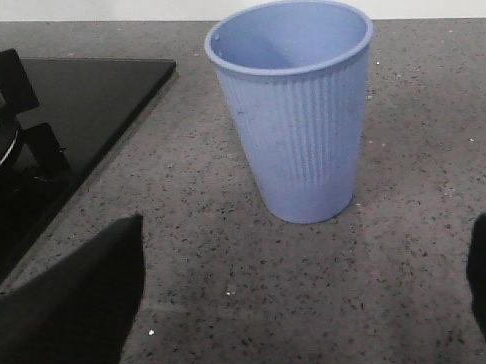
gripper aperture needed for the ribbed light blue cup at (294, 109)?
I'd say 6.7 cm.
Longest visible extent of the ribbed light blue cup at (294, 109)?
My estimate is 11.8 cm.
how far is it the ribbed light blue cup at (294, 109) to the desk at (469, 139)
They're about 16.0 cm apart.
